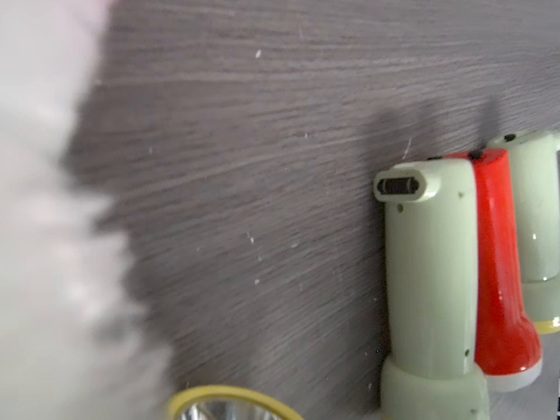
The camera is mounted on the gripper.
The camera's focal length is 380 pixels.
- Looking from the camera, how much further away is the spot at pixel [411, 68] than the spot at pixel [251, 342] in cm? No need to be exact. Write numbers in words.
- Six centimetres.
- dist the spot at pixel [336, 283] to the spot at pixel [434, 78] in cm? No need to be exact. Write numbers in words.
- Twelve centimetres.
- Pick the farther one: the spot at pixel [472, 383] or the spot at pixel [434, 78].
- The spot at pixel [434, 78].
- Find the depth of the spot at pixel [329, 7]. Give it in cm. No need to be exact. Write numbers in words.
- Fifteen centimetres.
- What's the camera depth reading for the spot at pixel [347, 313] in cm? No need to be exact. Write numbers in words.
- Seventeen centimetres.
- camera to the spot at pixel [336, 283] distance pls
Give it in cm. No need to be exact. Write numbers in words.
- Sixteen centimetres.
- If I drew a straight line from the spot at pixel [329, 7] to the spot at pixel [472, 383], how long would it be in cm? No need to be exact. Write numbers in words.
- Fifteen centimetres.
